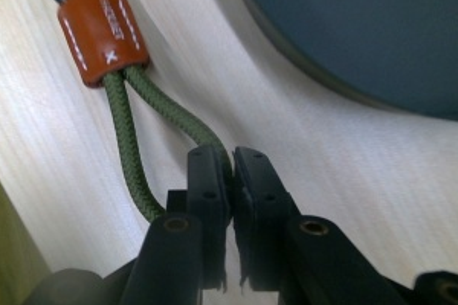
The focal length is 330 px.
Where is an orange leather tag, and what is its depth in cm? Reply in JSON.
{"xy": [104, 38], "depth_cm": 11.8}
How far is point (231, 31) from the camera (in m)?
0.121
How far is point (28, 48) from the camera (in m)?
0.136
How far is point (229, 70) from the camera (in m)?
0.124
